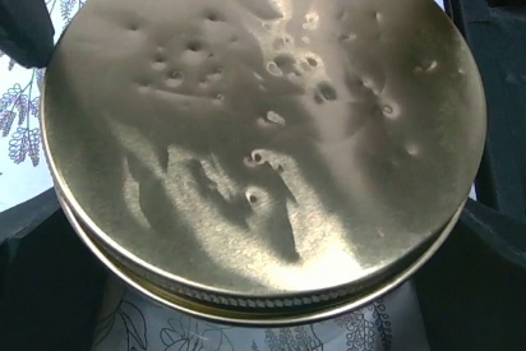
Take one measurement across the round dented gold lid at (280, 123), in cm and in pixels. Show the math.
Actual size: about 7.9 cm
Edges: (43, 109), (484, 136)
Size in pixels = sqrt((484 - 43)^2 + (136 - 109)^2) = 442 px
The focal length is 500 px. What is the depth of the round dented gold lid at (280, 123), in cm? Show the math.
Distance = focal length * actual size / size in pixels = 500 * 7.9 / 442 = 8.9 cm
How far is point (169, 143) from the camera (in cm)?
8.7
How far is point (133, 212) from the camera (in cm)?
8.1
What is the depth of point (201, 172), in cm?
8.5
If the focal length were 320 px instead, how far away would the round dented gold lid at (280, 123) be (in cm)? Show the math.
Distance = focal length * actual size / size in pixels = 320 * 7.9 / 442 = 5.7 cm
